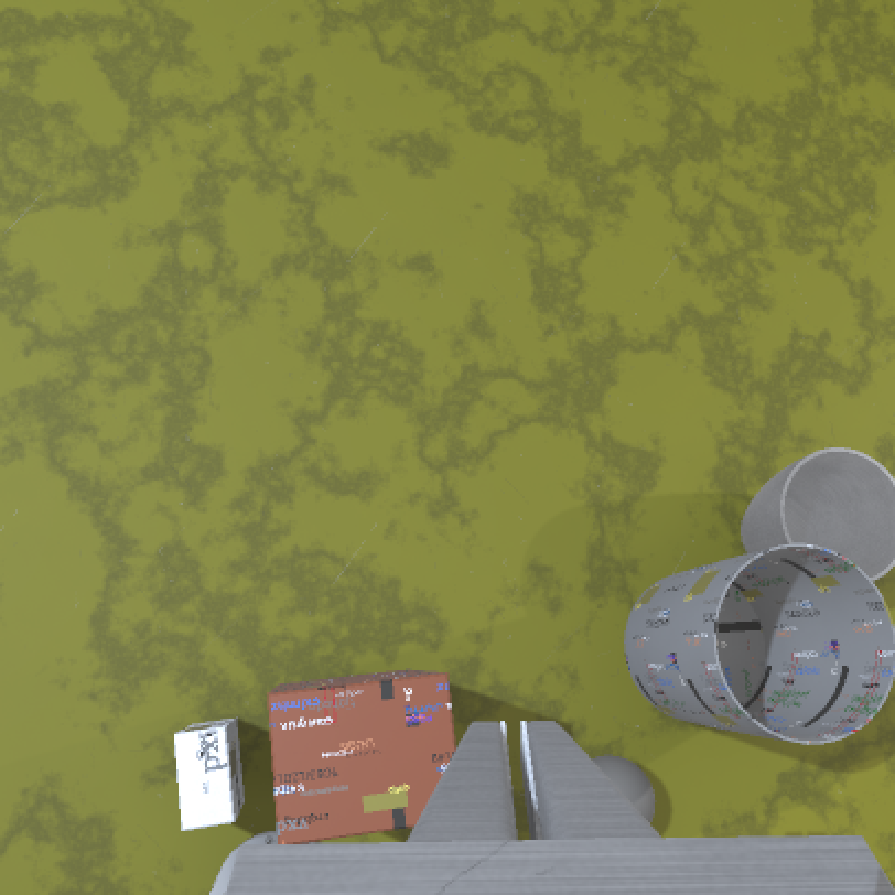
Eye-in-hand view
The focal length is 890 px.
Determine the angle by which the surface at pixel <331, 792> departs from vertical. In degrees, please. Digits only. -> 90
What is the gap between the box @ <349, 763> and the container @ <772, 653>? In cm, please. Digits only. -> 10.7
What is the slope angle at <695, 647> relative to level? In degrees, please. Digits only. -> 90
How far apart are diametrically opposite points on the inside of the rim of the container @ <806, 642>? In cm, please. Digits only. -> 7.6
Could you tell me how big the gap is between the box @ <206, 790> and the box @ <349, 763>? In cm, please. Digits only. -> 1.9
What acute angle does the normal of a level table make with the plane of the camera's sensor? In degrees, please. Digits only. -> 74
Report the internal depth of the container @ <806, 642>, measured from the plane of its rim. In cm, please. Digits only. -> 10.2
